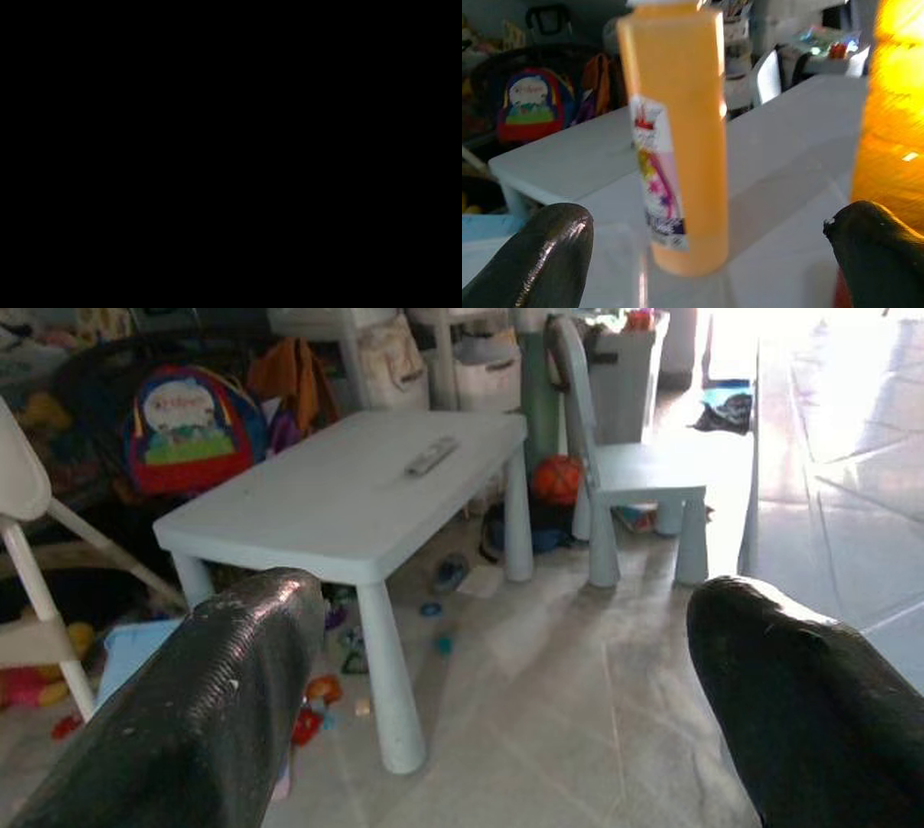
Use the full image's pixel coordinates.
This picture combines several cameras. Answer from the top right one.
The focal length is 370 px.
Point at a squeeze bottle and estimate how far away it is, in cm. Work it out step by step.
Pixel: (676, 129)
Opposite edges: (632, 130), (725, 127)
Size in pixels = √((725 - 632)² + (130 - 127)²) = 93 px
True size ≈ 5.2 cm
Depth = focal length · true size / size in pixels = 370 · 5.2 / 93 = 20.7 cm
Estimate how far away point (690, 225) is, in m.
0.22
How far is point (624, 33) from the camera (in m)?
0.18
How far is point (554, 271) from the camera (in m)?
0.07
